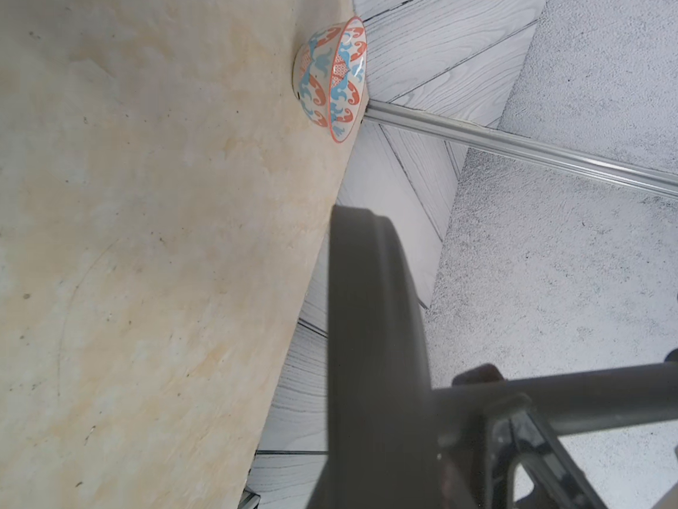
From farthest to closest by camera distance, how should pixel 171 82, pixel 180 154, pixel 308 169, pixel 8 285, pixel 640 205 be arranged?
1. pixel 640 205
2. pixel 308 169
3. pixel 180 154
4. pixel 171 82
5. pixel 8 285

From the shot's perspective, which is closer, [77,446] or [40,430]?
[40,430]

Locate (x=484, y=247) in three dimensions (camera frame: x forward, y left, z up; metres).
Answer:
(0.744, -0.287, 0.013)

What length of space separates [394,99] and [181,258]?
571mm

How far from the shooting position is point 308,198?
56.1 centimetres

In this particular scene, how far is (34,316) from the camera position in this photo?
0.747 feet

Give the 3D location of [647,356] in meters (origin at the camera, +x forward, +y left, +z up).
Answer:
(0.664, -0.558, -0.172)

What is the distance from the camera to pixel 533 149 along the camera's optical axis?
0.730 meters

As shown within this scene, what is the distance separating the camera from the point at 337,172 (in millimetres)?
668

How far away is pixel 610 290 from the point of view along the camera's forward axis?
69.3cm

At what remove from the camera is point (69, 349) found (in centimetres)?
25.5

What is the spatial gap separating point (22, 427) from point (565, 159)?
820 mm

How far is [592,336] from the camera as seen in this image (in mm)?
685

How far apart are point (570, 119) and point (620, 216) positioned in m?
0.217

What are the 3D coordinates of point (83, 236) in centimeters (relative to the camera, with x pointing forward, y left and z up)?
(24.1, 14.3, 1.0)

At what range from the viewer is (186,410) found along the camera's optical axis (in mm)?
403

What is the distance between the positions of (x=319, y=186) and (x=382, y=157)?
25.8 cm

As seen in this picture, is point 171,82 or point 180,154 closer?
point 171,82

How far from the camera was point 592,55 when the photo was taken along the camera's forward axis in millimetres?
513

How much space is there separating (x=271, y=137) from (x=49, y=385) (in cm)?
26.6

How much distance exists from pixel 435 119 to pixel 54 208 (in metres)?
0.676

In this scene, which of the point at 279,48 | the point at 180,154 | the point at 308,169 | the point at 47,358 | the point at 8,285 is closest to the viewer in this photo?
the point at 8,285

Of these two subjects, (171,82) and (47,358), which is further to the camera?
(171,82)
